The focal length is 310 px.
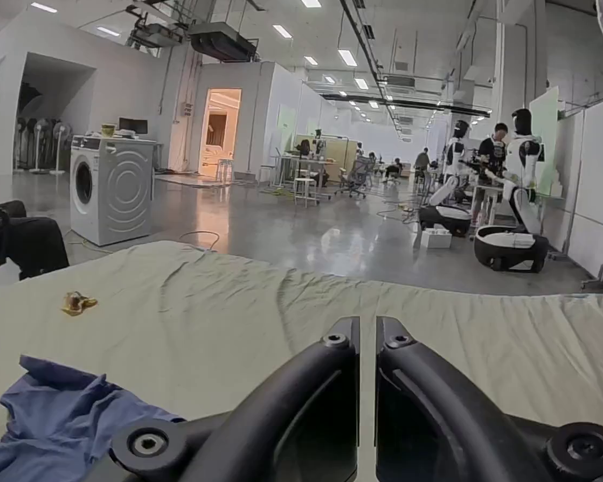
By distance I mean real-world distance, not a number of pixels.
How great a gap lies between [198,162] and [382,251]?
5745 mm

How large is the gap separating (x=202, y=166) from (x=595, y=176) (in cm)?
765.3

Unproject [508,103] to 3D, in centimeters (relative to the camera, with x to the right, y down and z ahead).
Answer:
(384.1, -251.7, 442.0)

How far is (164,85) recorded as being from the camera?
21.755 ft

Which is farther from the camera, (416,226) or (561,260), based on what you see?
(416,226)

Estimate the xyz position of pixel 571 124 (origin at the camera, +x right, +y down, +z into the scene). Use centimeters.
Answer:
(320.5, -130.6, 248.1)

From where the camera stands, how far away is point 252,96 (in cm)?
667.4

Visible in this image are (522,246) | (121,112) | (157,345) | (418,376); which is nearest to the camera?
(418,376)

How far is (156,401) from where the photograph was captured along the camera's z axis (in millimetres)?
420

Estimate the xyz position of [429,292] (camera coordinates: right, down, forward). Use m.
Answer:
(0.395, 0.174, 0.908)

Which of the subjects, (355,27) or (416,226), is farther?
(355,27)

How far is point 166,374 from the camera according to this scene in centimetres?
48.8

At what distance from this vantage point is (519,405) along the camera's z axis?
0.41 meters

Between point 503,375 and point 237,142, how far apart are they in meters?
7.22

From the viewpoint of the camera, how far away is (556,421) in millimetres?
340

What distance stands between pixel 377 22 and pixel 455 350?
26.214 feet

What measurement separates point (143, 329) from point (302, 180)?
5.04m

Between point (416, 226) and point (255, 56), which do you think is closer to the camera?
point (416, 226)

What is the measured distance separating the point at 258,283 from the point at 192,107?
7.58m

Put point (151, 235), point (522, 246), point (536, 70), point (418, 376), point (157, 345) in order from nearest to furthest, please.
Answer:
point (418, 376), point (157, 345), point (522, 246), point (151, 235), point (536, 70)

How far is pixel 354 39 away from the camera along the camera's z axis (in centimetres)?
646.5

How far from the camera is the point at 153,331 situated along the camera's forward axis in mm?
603

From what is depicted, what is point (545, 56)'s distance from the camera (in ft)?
12.67
